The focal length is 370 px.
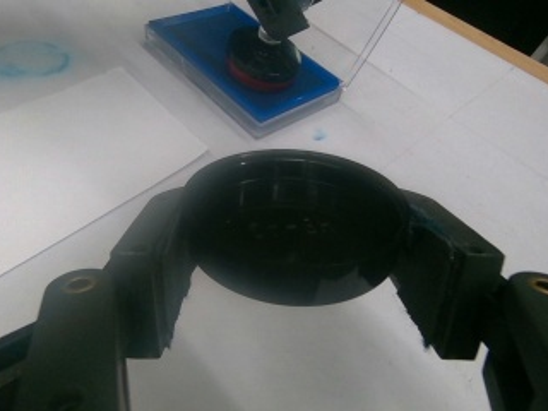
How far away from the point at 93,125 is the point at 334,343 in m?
0.188

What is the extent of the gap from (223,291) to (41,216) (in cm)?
9.9

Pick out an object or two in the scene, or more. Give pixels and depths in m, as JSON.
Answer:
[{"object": "paper sheet", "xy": [41, 161], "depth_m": 0.202}]

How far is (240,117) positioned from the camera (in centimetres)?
24.8

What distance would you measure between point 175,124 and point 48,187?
0.282ft

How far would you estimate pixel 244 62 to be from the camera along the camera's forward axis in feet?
0.804

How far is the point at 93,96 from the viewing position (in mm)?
242

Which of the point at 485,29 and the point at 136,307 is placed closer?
the point at 136,307

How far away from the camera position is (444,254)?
0.076 metres

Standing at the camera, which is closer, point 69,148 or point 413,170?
point 69,148

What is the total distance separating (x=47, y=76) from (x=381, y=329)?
0.262 metres

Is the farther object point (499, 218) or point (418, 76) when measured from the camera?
point (418, 76)

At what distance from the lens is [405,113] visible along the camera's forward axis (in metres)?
0.301

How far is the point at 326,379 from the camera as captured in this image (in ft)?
0.531

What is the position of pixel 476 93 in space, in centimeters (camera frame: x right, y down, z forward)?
(18.3, -10.2, 34.3)

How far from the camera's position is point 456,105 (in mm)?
324

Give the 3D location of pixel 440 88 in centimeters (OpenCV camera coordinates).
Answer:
(14.8, -10.4, 33.7)

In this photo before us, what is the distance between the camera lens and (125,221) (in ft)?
0.619
